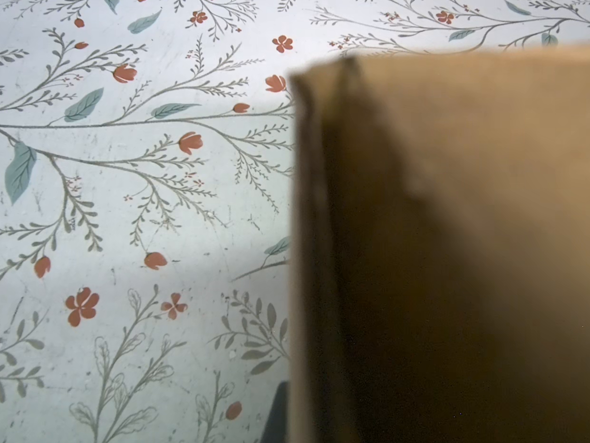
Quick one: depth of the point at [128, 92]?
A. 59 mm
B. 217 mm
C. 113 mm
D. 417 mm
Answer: B
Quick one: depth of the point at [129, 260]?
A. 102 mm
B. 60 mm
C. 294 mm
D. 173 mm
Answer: D
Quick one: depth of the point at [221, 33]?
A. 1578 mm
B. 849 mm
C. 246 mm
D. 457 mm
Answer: C
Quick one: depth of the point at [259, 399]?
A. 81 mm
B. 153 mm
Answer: B
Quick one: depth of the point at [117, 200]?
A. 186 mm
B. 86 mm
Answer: A
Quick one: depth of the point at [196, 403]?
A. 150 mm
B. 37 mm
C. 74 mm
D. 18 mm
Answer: A
